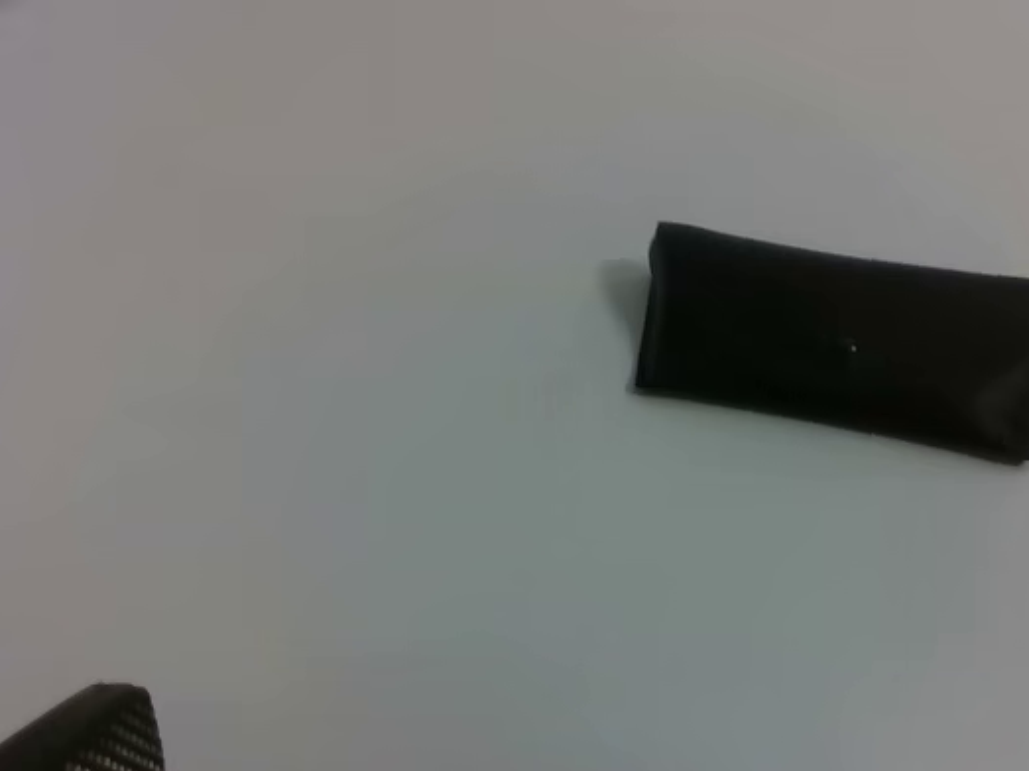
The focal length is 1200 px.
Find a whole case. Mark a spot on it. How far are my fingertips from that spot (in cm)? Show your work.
Where the fingertips would meet: pixel (662, 753), depth ≈ 12.0 cm
Whole case: pixel (854, 366), depth ≈ 47.7 cm
Forward = object depth − fingertip depth = 47.7 − 12.0 = 35.7 cm
Right of the fingertips ≈ 8.7 cm
Down from the fingertips ≈ -7.1 cm
Total distance = √(forward² + right² + down²) = √(35.7² + 8.7² + (-7.1)²) = 37.4 cm
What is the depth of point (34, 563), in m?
0.455
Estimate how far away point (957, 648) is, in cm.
43.4
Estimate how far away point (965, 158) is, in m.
0.559
